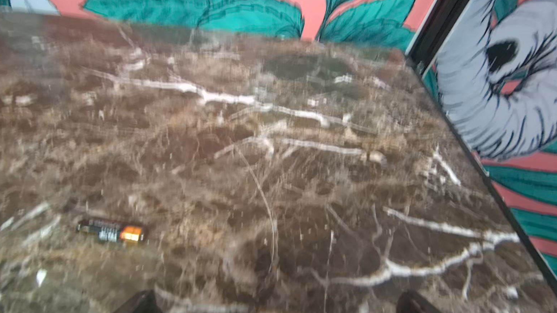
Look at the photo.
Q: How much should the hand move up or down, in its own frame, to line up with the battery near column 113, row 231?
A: down by 1.0 in
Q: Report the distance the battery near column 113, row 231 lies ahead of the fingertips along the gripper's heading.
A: 2.7 in
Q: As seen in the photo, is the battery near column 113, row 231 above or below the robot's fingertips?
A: above
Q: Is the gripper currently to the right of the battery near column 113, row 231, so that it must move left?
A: yep
